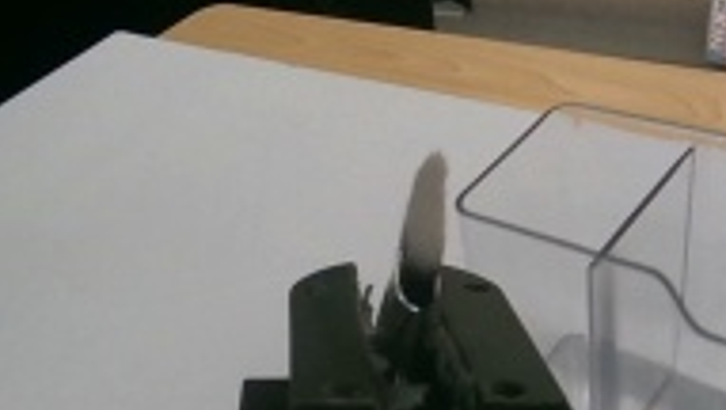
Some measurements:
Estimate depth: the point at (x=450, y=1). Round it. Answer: 2.10 meters
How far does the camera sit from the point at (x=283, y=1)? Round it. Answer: 1.65 meters
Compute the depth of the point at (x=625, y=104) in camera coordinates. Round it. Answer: 0.49 meters
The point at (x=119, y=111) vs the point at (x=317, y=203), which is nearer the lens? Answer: the point at (x=317, y=203)
